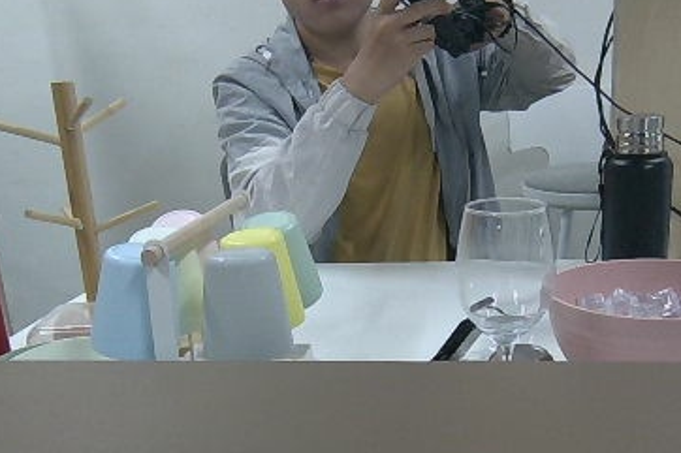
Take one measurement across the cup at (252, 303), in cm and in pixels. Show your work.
Physical size ≈ 6.5 cm
Edges: (204, 303), (286, 303)
Size in pixels = 286 − 204 = 82 px
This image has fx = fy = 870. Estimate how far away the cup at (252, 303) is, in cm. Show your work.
Distance from the camera = focal length × physical size / size in pixels = 870 × 6.5 / 82 = 69.0 cm
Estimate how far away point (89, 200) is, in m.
0.985
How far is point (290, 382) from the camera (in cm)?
58.6
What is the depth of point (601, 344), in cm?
72.0
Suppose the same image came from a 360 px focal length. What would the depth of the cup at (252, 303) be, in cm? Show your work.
Distance from the camera = focal length × physical size / size in pixels = 360 × 6.5 / 82 = 28.5 cm
